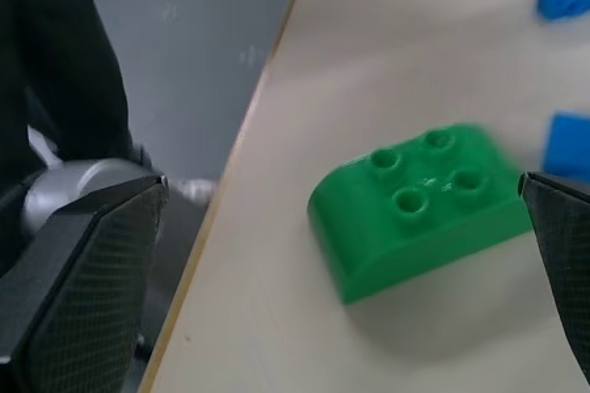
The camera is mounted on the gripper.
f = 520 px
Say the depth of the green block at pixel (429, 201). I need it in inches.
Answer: about 5.0 inches
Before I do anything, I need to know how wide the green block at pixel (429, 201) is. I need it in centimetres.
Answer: about 3.4 centimetres
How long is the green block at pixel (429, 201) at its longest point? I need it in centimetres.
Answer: about 5.5 centimetres
